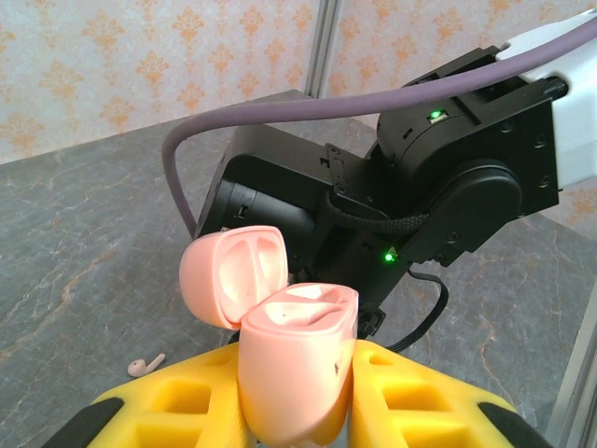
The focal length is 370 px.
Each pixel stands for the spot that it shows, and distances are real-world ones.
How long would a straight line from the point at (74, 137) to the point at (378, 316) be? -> 0.570 m.
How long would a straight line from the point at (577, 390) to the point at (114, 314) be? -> 0.489 m.
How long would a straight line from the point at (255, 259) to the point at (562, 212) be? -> 0.758 m.
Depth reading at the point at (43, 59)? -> 0.497 m.
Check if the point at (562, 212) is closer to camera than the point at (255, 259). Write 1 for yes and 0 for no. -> 0
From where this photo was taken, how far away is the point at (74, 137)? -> 0.581 m.
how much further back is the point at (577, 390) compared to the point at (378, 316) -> 0.153 m.
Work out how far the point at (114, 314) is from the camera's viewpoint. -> 0.369 m.
